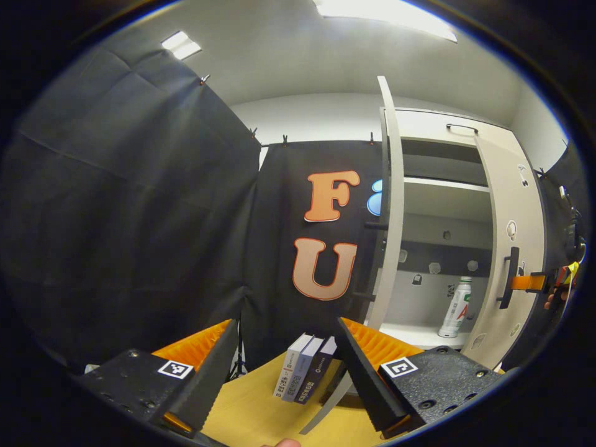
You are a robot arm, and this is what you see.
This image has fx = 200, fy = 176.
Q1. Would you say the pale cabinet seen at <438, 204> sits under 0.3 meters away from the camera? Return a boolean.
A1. False

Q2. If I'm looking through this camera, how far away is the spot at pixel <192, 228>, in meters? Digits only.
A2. 0.628

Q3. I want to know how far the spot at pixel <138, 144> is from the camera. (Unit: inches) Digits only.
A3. 14.9

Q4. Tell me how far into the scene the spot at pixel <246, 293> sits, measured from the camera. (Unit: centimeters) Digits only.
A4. 89.5

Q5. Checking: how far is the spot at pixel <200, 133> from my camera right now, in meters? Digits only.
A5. 0.617

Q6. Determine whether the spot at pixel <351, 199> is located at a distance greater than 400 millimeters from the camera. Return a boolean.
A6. True

